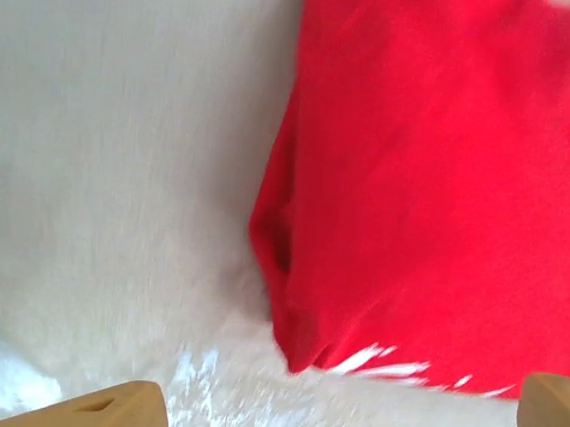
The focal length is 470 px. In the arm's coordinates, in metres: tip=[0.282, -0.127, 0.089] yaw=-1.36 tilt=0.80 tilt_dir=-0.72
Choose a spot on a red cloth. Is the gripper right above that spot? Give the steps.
Red cloth: pixel (461, 212)
Going straight down, the gripper lands at: (186, 326)
Offset right in the image ~ 0.076 m
Offset up in the image ~ 0.038 m
Image right, in the arm's axes = (cos(yaw), sin(yaw)) = (cos(-1.36), sin(-1.36)) = (0.209, -0.978)
Image up, in the arm's axes = (-sin(yaw), cos(yaw)) = (0.978, 0.209)
Move = offset right * image right + offset up * image up = 0.076 * (0.209, -0.978) + 0.038 * (0.978, 0.209) = (0.053, -0.066) m
Goal = tip + move = (0.282, -0.127) + (0.053, -0.066) = (0.335, -0.193) m
Distance to move = sqrt(0.053**2 + (-0.066)**2) = 0.085 m
Lined up (within 0.02 m)? 0.085 >= 0.02, so no
